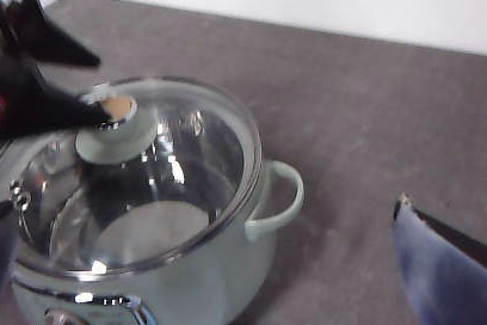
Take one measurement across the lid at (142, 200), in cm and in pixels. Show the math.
Actual span ≈ 12.0 cm
Opposite edges: (95, 128), (179, 255)
Span in the image = √((179 − 95)² + (255 − 128)²) = 152 px
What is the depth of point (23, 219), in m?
0.45
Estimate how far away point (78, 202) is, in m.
0.54
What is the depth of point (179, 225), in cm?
54.7
